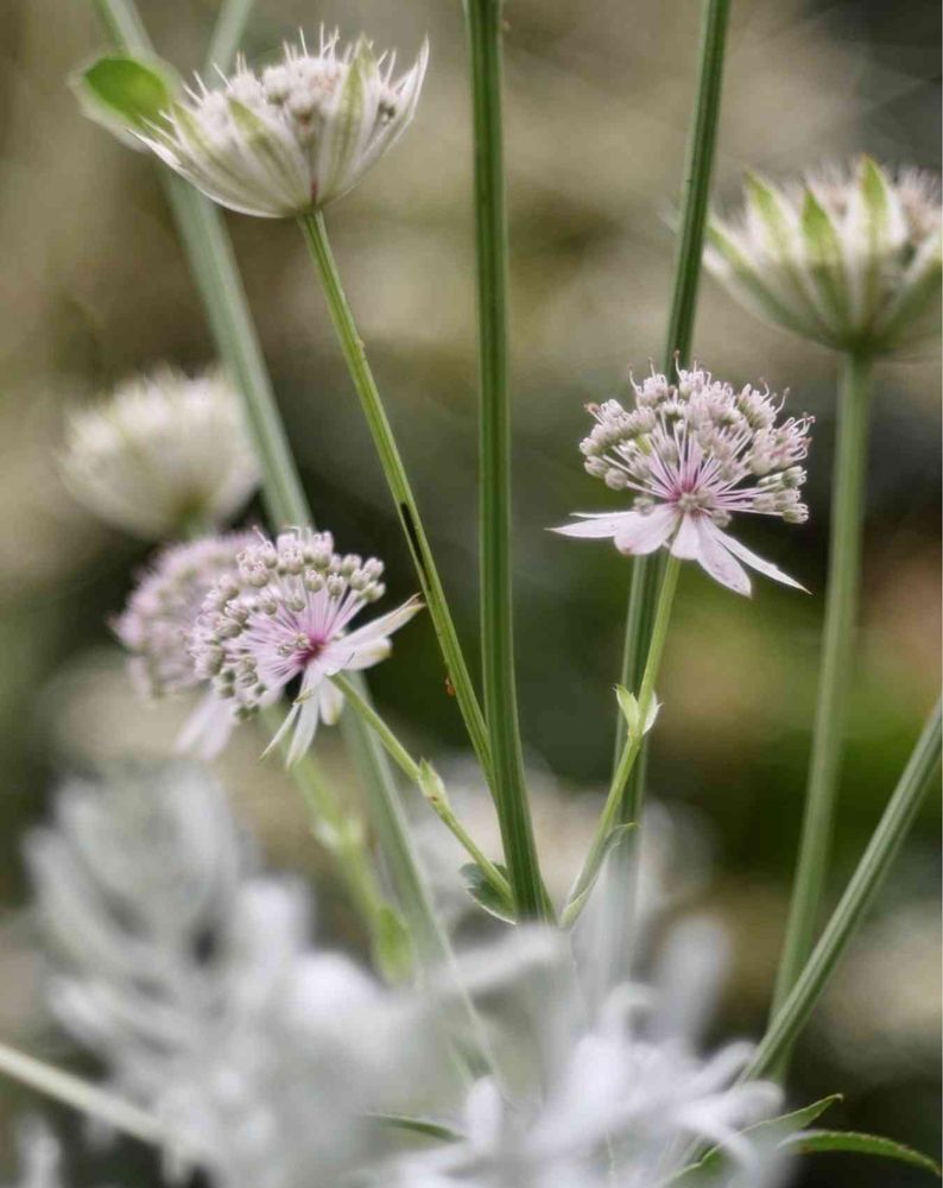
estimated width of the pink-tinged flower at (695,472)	0.020m.
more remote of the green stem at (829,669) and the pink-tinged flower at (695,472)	The green stem.
